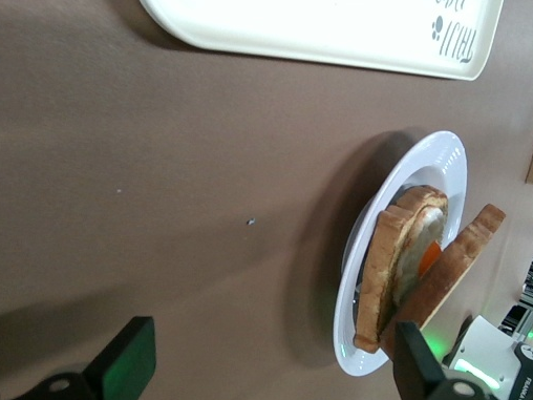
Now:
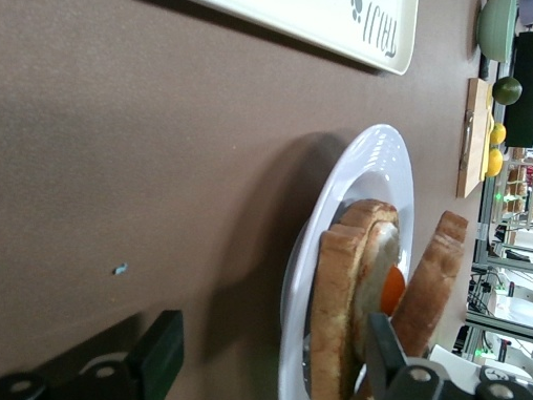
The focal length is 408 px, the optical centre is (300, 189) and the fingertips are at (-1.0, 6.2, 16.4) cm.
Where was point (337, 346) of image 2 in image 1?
[379, 292]
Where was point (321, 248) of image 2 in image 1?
[377, 222]
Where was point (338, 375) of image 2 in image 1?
[377, 312]
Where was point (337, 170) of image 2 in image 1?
[397, 169]
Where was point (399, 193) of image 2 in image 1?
[452, 183]
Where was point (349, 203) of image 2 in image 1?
[408, 186]
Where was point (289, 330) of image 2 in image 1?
[347, 275]
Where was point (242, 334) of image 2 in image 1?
[314, 272]
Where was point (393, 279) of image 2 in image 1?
[432, 251]
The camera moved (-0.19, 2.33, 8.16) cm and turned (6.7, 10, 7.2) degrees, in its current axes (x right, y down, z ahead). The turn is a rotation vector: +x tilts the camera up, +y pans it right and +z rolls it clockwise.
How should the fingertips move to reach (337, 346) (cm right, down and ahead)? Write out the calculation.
In image 1: (379, 292)
Lens distortion: small
Without the rotation = (379, 292) rotated by (-6.7, -10, -7.2) degrees = (324, 335)
Disparity in x = 324 - 337 = -13 px
Pixels from centre = 324 - 300 = 24 px
Depth = (focal length * move right - pixels from centre * move ahead) / disparity = (408 * (-0.19) - 24 * 8.16) / (-13) = (-77.52 - 195.84) / (-13) = -273.36 / (-13) = 21.0 cm
Right of the camera = (x - centre x) * depth / focal length = (337 - 300) * 21.0 / 408 = 1.9 cm
Down from the camera = (y - centre y) * depth / focal length = (346 - 189) * 21.0 / 408 = 8.1 cm
Offset = (right, down, depth) - fingertips = (1.9, 8.1, 21.0) - (-1.0, 6.2, 16.4) = (2.9, 1.9, 4.6) cm
Between the fingers? no
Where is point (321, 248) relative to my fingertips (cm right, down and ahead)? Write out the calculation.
In image 1: (377, 222)
Lens distortion: small
Without the rotation = (377, 222) rotated by (-6.7, -10, -7.2) degrees = (312, 264)
Disparity in y = 264 - 248 = 16 px
Pixels from centre = 264 - 189 = 75 px
Depth = (focal length * move down - pixels from centre * move ahead) / disparity = (408 * 2.33 - 75 * 8.16) / 16 = (950.64 - 612) / 16 = 338.64 / 16 = 21.2 cm
Right of the camera = (x - centre x) * depth / focal length = (321 - 300) * 21.2 / 408 = 1.1 cm
Down from the camera = (y - centre y) * depth / focal length = (248 - 189) * 21.2 / 408 = 3.1 cm
Offset = (right, down, depth) - fingertips = (1.1, 3.1, 21.2) - (-1.0, 6.2, 16.4) = (2.1, -3.1, 4.8) cm
Between the fingers? no
